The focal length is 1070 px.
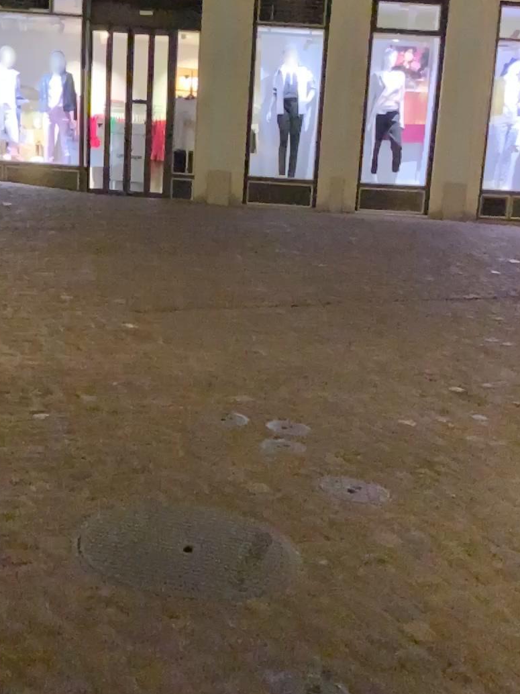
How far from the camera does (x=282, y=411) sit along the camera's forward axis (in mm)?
4877

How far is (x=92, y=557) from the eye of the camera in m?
3.16

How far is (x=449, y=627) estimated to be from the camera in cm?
302

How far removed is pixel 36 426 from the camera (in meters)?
4.29

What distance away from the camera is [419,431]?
4.78 meters

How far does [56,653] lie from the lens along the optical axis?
2.59m

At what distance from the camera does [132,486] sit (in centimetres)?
378

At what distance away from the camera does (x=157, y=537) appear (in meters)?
3.38

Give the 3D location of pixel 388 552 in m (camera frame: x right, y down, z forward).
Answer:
(0.43, 0.68, 3.50)

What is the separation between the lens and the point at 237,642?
2.78 metres
